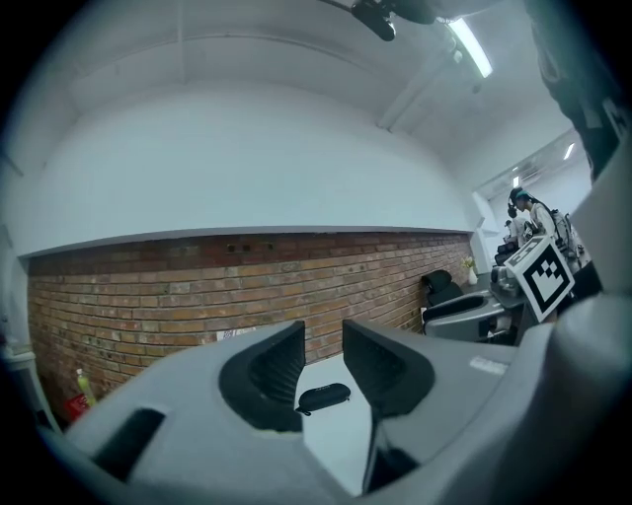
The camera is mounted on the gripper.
Q: How far away from the viewer does the surface at (457, 252) sit (cm)? Just the number.
A: 155.3
Q: What's the camera's distance to the surface at (194, 217) (cm)? Just the number.
A: 51.2
Q: Does the surface at (389, 299) appear closer to the camera than the surface at (438, 262) in this picture?
A: Yes.
Q: Where along the depth axis is the surface at (195, 239), counting from the camera (cm)? Just the number.
A: 61.1
